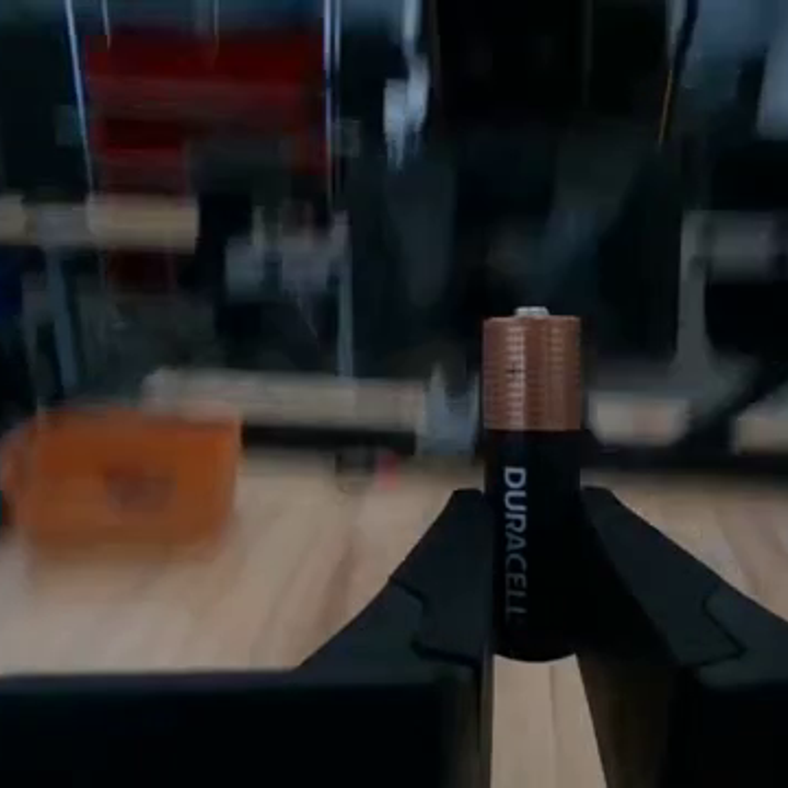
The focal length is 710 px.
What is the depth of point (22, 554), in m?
0.476
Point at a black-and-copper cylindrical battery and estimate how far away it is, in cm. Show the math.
Position in the image: (532, 392)
Opposite edges: (532, 309), (532, 659)
Apparent span = 659 − 309 = 350 px
Real span ≈ 4.7 cm
Distance from the camera = focal length × real span / apparent span = 710 × 4.7 / 350 = 9.5 cm
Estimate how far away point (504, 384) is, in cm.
9.6
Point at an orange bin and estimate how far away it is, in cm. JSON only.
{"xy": [114, 473], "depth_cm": 55.4}
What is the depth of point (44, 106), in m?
3.365
